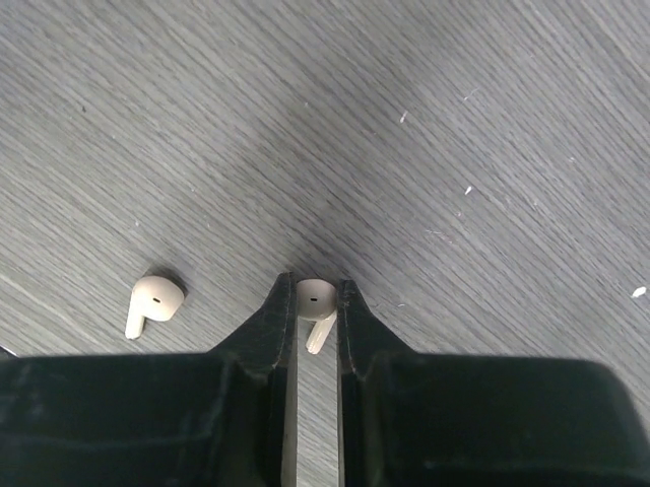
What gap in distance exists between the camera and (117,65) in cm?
12.9

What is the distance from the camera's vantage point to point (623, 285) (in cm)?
15.1

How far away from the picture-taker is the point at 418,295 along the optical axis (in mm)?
153

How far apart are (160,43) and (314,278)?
0.095 meters

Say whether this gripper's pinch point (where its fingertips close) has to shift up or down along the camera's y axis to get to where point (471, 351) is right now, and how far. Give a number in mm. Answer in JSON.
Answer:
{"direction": "down", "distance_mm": 26}

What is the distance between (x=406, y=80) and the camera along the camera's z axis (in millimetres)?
130

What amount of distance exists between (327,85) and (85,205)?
97mm

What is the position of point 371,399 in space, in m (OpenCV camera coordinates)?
(0.005, 0.017, 0.044)

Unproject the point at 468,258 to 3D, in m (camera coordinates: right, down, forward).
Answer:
(0.053, 0.006, 0.148)

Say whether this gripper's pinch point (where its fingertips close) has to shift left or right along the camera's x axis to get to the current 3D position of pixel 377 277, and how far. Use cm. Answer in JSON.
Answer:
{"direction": "right", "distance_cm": 2.2}

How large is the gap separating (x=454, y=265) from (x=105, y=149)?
5.21 inches

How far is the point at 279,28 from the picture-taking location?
0.126 metres

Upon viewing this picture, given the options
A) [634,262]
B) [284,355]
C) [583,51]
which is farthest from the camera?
[634,262]

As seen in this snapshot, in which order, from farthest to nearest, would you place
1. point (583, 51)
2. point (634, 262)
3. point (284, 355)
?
point (634, 262), point (583, 51), point (284, 355)

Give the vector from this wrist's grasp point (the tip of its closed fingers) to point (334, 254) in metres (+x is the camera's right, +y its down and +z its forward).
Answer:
(0.006, -0.014, -0.001)

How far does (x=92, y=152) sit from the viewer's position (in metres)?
0.138

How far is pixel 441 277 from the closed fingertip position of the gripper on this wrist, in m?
0.047

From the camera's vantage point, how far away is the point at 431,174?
13.9 centimetres

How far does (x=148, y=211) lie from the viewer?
144 millimetres

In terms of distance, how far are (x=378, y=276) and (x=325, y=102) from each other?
6.5cm

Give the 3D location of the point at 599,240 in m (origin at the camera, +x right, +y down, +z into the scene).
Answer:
(0.101, -0.001, 0.146)

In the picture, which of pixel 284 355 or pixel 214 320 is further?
pixel 214 320

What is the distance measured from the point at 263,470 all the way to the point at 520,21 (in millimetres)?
143

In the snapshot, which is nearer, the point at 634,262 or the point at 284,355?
the point at 284,355

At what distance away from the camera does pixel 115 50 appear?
0.128 meters

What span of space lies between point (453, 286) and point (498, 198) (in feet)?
0.120
